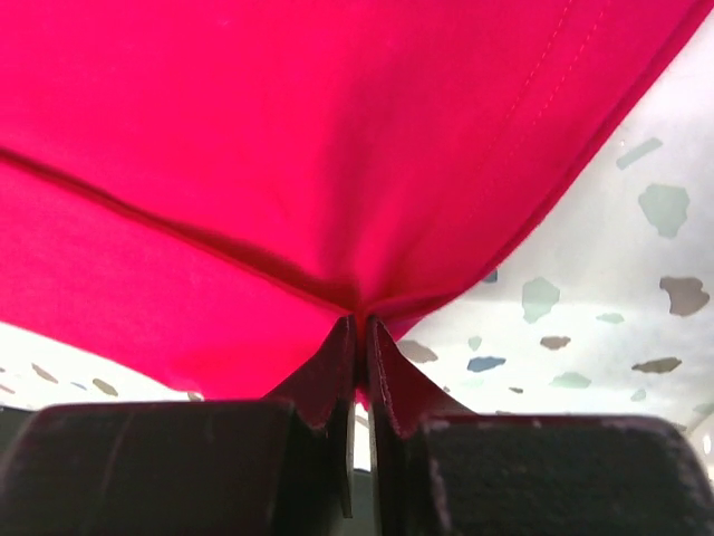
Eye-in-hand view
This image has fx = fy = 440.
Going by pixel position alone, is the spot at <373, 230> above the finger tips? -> Yes.
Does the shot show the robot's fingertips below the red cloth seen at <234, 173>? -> Yes.
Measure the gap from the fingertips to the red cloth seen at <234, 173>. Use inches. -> 2.5 in away.
